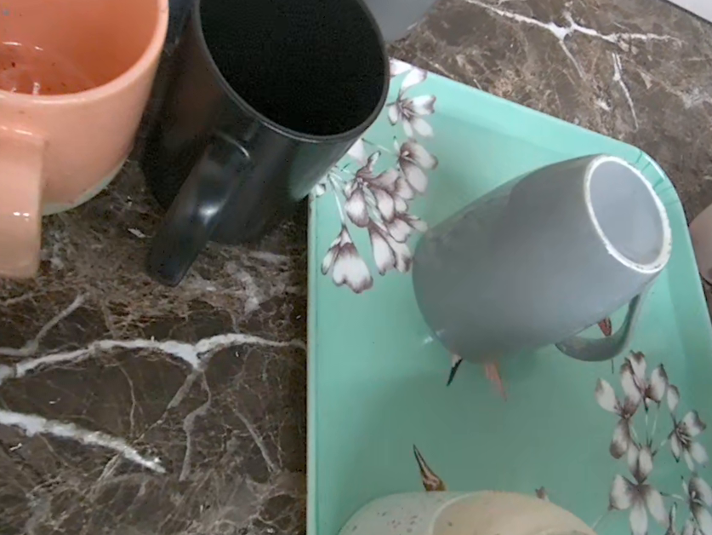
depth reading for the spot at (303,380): 270 millimetres
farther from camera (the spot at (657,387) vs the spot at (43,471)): the spot at (657,387)
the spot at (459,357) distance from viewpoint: 316 millimetres
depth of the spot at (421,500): 226 millimetres
